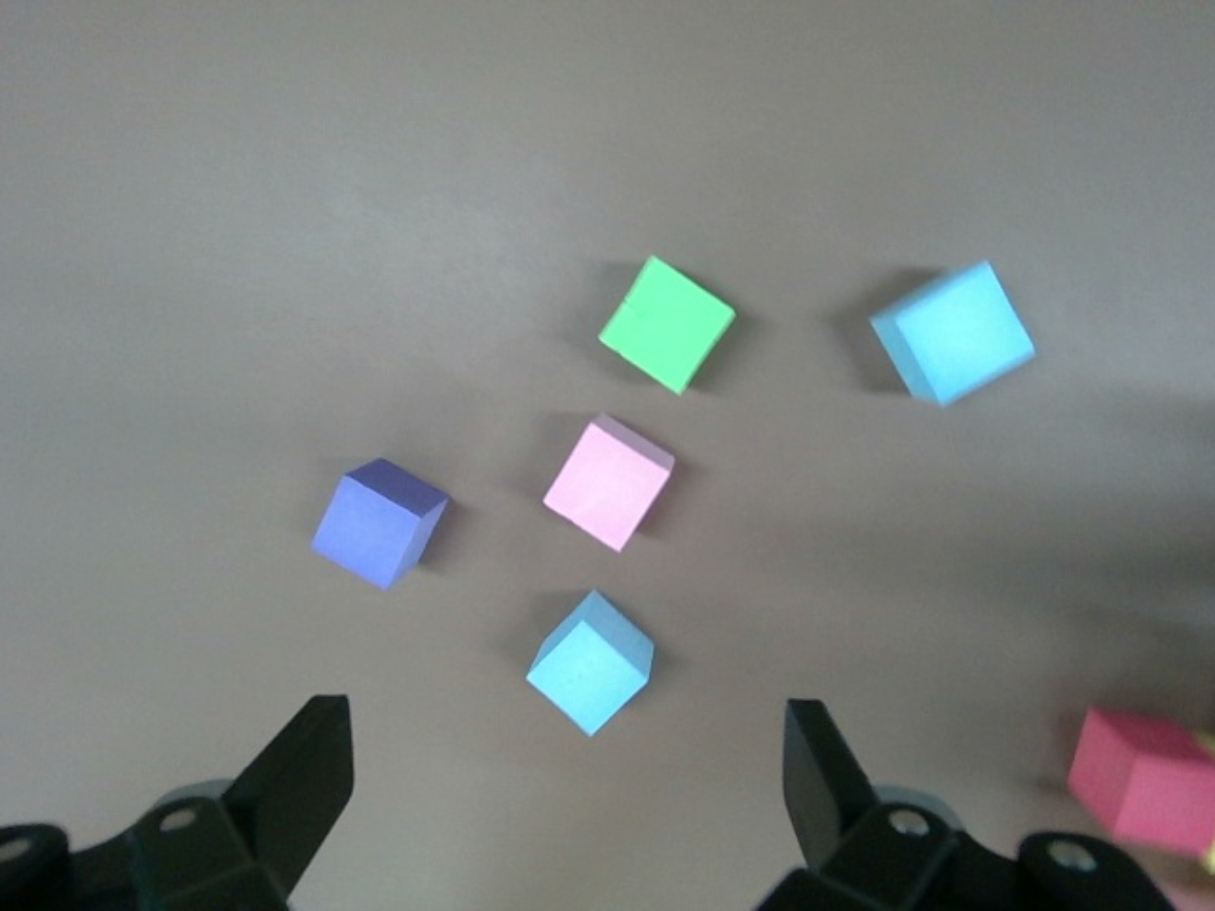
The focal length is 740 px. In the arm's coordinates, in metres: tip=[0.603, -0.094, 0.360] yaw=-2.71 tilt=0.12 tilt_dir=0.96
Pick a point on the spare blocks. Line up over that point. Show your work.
Spare blocks: at (608, 484)
Going straight down, the gripper lands at: (646, 489)
Error right in the image ≈ -0.025 m
Error up in the image ≈ 0.004 m
Image right, in the arm's axes = (cos(yaw), sin(yaw)) = (cos(-2.71), sin(-2.71)) = (-0.908, -0.418)
Image up, in the arm's axes = (-sin(yaw), cos(yaw)) = (0.418, -0.908)
Move = error right × image right + error up × image up = -0.025 × (-0.908, -0.418) + 0.004 × (0.418, -0.908) = (0.024, 0.007) m
New position = tip + move = (0.603, -0.094) + (0.024, 0.007) = (0.627, -0.087) m
Distance to move = √(0.024² + 0.007²) = 0.025 m
Lined up before moving (within 0.02 m)? 0.025 ≥ 0.02, so no
